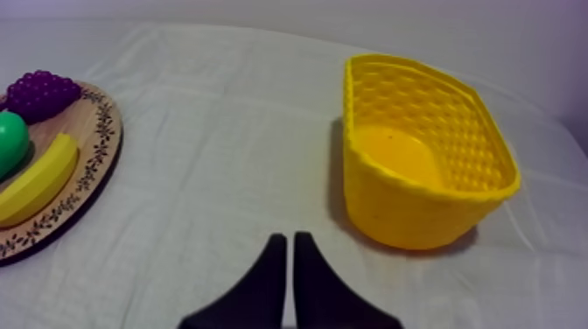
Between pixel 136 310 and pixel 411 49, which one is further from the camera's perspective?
pixel 411 49

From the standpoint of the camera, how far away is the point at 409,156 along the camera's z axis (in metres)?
0.42

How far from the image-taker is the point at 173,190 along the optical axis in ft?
1.05

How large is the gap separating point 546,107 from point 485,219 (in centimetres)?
49.7

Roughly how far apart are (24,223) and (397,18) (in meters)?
0.65

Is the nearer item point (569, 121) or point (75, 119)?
point (75, 119)

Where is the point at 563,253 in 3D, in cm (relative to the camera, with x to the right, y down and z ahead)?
(35.0, 11.8, 35.0)

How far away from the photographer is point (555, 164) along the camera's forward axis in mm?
497

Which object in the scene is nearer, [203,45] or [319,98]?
[319,98]

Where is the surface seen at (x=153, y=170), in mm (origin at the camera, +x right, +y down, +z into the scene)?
(-157, 4, 332)

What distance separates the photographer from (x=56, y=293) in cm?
21.5

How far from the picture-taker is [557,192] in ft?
1.44

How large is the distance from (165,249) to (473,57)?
0.65 metres

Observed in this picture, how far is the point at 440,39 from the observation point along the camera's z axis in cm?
59.6

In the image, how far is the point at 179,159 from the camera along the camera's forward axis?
35.0 cm

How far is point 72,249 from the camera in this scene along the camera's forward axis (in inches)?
9.74

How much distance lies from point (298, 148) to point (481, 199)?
21.9cm

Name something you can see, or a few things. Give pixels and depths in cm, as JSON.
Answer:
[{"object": "yellow basket", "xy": [411, 206], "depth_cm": 25.0}]
